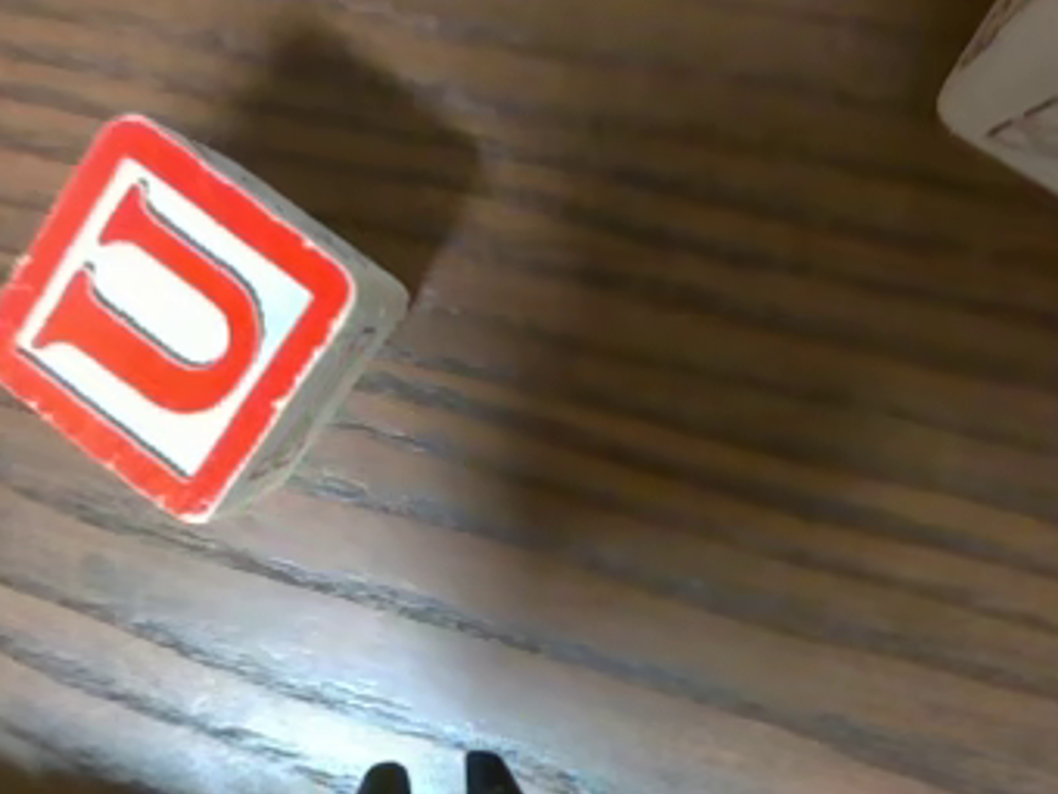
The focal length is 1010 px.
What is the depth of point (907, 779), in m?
0.12
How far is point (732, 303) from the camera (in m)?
0.12
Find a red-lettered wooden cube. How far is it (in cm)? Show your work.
Pixel: (188, 325)
Endpoints: (87, 454), (272, 192)
Size in pixels = √((272 − 87)² + (454 − 192)²) = 321 px
Actual size ≈ 3.2 cm
Depth = focal length × actual size / size in pixels = 1010 × 3.2 / 321 = 10.1 cm
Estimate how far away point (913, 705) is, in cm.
12.0
